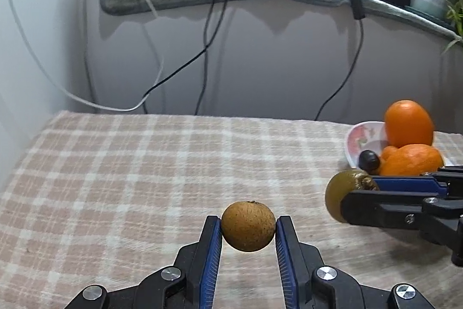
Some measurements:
Sweeping your gaze from the left side of the picture, which of the greenish fruit at pixel x=341, y=193 or the small brown round fruit at pixel x=248, y=225 would you notice earlier? the small brown round fruit
Would the left-right distance between the small brown round fruit at pixel x=248, y=225 and the greenish fruit at pixel x=341, y=193 start shrinking if the small brown round fruit at pixel x=248, y=225 rolled toward the right of the picture? yes
Suppose I mirror this picture across its vertical axis. Would the dark small fruit at pixel x=369, y=160 then appear on the right or left? left
Which border of the image, left or right, is farther from the checked cloth at pixel x=125, y=180? right
After a vertical flip (top swapped with bottom), which half of the image would the part of the checked cloth at pixel x=125, y=180 be in, left or right? left
